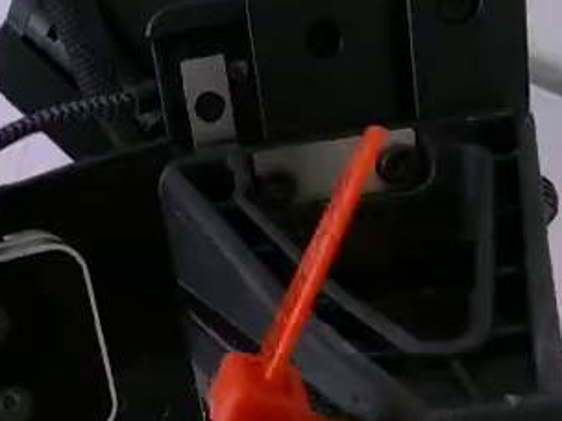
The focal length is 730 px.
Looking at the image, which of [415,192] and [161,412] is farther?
[161,412]

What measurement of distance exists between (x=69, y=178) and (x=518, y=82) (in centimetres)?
8.9

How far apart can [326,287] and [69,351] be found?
67mm

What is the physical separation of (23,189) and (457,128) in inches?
3.40

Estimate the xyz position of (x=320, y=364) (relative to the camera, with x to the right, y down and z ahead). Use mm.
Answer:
(5, 18, 84)

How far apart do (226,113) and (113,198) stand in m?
0.03

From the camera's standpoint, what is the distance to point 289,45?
0.451 feet

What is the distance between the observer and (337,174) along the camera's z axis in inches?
5.01

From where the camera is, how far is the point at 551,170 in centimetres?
89.3

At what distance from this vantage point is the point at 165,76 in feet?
0.47

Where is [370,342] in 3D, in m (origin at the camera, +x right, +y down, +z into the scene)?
(0.010, 0.016, 0.085)

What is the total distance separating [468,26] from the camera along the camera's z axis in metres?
0.13

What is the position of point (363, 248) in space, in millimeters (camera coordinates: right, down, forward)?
(13, 6, 123)

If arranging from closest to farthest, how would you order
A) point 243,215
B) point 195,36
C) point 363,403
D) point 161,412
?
point 363,403, point 243,215, point 195,36, point 161,412

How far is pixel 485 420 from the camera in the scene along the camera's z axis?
0.07m

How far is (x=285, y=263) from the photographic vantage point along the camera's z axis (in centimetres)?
10.4

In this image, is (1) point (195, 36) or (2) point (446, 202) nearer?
(2) point (446, 202)

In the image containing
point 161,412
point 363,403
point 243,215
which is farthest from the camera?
point 161,412

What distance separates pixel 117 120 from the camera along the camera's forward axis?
0.20 m

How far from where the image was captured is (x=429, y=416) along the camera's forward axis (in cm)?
6.9

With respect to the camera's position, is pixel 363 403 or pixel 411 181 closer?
pixel 363 403

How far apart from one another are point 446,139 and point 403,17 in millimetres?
25
